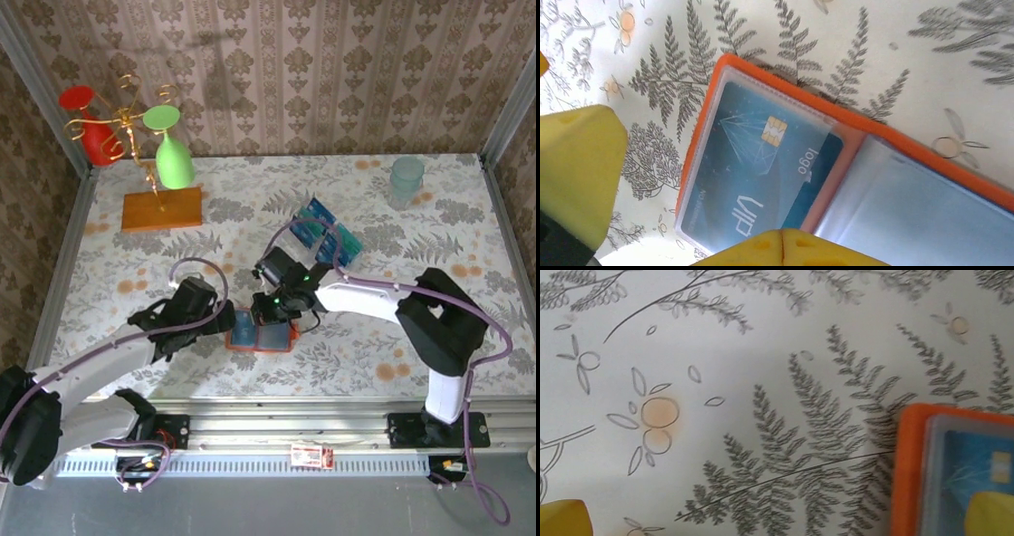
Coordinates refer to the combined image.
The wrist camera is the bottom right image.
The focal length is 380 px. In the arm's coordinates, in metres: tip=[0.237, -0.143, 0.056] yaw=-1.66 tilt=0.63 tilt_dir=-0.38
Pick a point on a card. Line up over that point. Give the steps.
Card: pixel (980, 467)
Going straight down, the gripper lands at: (752, 489)
Offset right in the picture ≈ 0.079 m
Offset up in the picture ≈ 0.006 m
Picture right, in the arm's axes = (cos(yaw), sin(yaw)) = (cos(-1.66), sin(-1.66)) = (-0.089, -0.996)
Picture up, in the arm's axes = (-sin(yaw), cos(yaw)) = (0.996, -0.089)
Move = offset right × picture right + offset up × picture up = 0.079 × (-0.089, -0.996) + 0.006 × (0.996, -0.089) = (-0.001, -0.079) m
Target = tip + move = (0.237, -0.143) + (-0.001, -0.079) = (0.236, -0.222) m
Distance to move = √((-0.001)² + (-0.079)²) = 0.079 m
Lined up before the move (within 0.02 m)? 0.079 ≥ 0.02, so no
